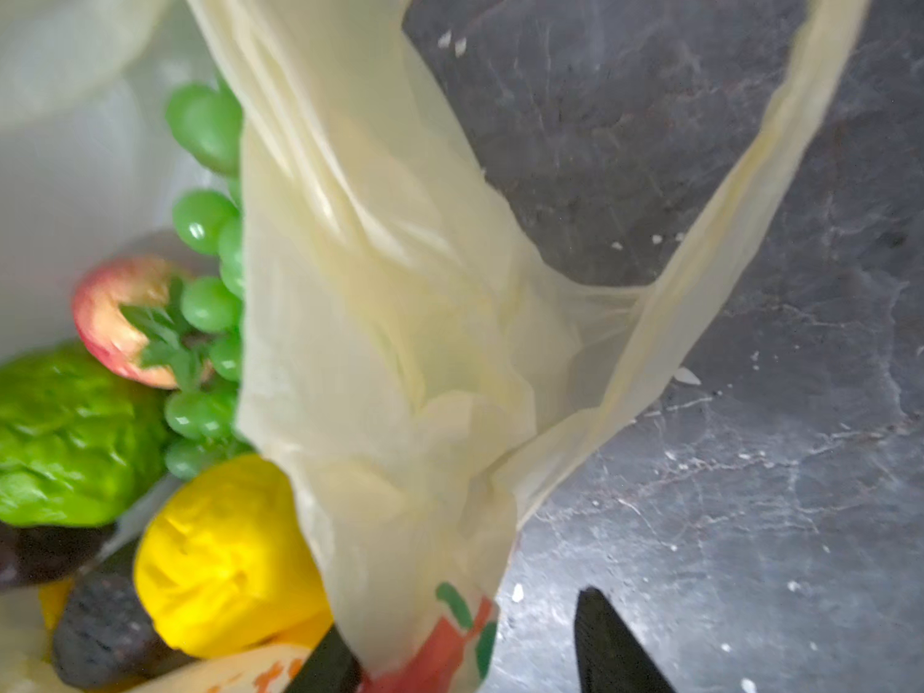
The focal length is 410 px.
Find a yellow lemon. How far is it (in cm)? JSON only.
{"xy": [225, 572], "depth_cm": 13.6}
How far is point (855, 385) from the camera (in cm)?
13.5
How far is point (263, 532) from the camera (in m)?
0.140
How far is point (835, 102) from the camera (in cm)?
13.2
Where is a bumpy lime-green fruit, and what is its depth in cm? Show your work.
Position in the image: (58, 436)
Edge pixels: (57, 347), (57, 524)
Size in pixels = 524 − 347 = 177 px
Actual size ≈ 6.8 cm
Depth = focal length × actual size / size in pixels = 410 × 6.8 / 177 = 15.8 cm
